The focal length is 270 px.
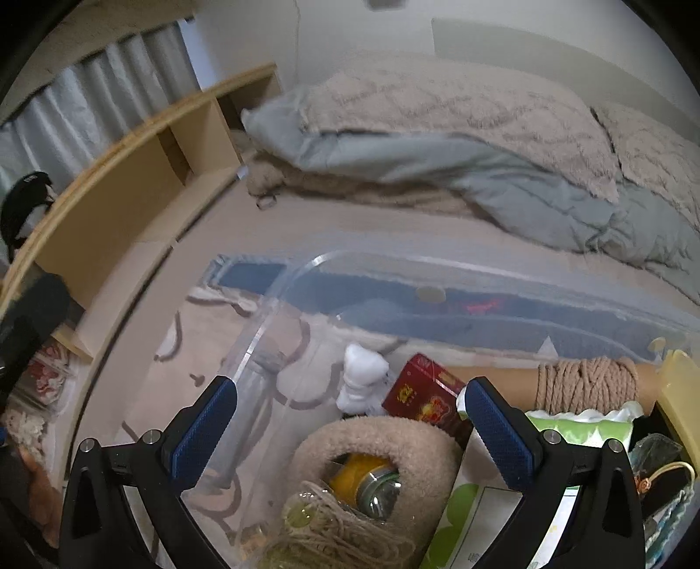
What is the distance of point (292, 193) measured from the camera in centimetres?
60.9

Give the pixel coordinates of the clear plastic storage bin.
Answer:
(280, 302)

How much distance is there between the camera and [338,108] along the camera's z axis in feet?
1.448

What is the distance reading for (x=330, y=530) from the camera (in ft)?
0.344

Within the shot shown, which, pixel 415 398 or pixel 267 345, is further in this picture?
pixel 415 398

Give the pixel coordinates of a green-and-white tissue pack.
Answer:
(582,427)

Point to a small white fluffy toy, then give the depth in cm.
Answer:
[363, 377], 21.7 cm

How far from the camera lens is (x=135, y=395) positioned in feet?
1.033

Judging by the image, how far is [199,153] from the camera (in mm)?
692

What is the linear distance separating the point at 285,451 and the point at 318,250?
0.333 meters

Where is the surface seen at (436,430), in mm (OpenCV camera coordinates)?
(58, 88, 164)

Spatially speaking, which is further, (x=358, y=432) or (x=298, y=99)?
(x=298, y=99)

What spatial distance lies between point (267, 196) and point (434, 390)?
1.969 ft

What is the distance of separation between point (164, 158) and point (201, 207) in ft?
1.047

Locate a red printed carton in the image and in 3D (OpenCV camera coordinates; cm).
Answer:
[425,394], at (5.6, 7.2, 19.3)

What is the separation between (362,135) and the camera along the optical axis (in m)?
0.449

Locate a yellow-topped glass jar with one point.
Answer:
[368,482]

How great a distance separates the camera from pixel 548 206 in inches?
14.41

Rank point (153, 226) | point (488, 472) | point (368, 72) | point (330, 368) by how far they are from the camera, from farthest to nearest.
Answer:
point (153, 226), point (368, 72), point (330, 368), point (488, 472)

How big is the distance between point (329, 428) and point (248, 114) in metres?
0.576

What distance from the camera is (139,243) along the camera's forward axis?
0.589 meters

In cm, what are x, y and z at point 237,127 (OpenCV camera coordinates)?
(-47.2, -71.4, 87.1)
